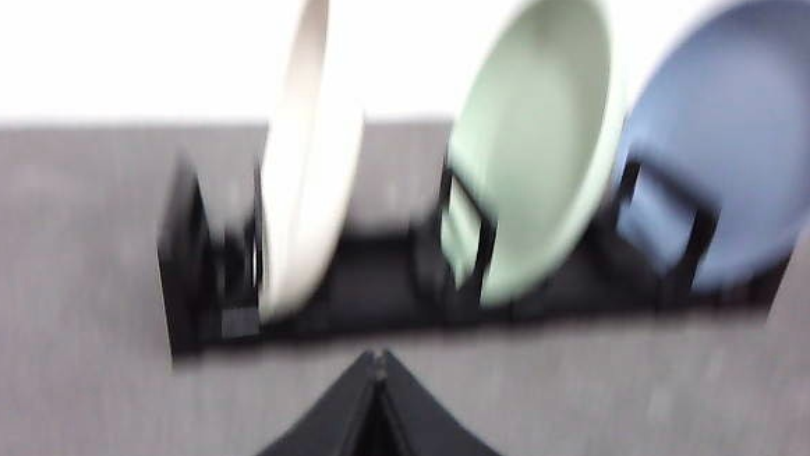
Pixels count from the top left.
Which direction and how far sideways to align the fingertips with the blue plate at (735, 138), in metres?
Approximately 0.255 metres to the right.

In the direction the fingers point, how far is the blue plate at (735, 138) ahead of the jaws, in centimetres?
Estimated 34.7 centimetres.

